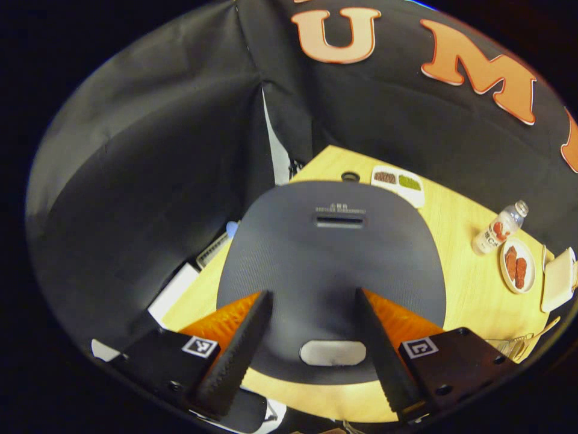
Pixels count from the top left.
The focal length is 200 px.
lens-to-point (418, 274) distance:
14 cm
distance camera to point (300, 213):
20 cm
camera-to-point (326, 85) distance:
53 cm
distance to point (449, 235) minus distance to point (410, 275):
20 cm
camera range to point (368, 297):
12 cm
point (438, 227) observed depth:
37 cm
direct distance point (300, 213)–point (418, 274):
14 cm
